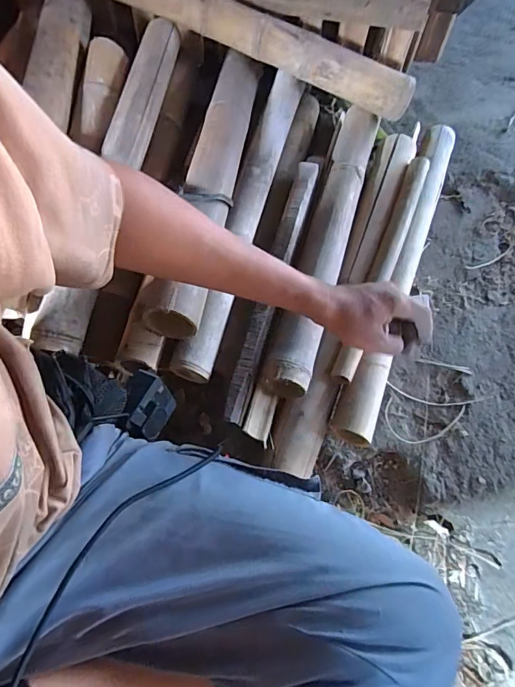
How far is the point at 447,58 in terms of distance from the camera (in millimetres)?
1009

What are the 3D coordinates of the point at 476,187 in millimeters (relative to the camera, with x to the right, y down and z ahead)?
(449, -320, 873)

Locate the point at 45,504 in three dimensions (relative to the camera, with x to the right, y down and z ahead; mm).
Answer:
(-183, 139, 368)

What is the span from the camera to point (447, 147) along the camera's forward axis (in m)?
0.830

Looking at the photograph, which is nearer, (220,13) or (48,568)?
(48,568)

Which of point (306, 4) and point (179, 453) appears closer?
point (179, 453)

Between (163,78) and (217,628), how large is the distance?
2.462 ft

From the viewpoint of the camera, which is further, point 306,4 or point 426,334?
point 306,4

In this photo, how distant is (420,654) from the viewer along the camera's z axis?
1.196ft

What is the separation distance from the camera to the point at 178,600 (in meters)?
0.370

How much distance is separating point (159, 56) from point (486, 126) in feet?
2.340

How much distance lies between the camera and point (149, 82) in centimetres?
65.1

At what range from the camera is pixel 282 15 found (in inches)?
28.94

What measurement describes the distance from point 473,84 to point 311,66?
50.8cm

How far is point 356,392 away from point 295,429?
0.342 feet

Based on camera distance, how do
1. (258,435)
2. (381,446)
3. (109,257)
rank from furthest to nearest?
(381,446), (258,435), (109,257)

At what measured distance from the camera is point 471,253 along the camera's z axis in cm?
81.0

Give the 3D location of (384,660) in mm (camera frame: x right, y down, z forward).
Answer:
(106, 264, 355)

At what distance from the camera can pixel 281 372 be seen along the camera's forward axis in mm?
566

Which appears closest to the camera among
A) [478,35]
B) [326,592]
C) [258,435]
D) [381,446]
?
[326,592]

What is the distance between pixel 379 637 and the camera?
362 millimetres

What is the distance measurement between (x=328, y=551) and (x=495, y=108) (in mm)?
1041

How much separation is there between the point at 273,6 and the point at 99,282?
674 millimetres
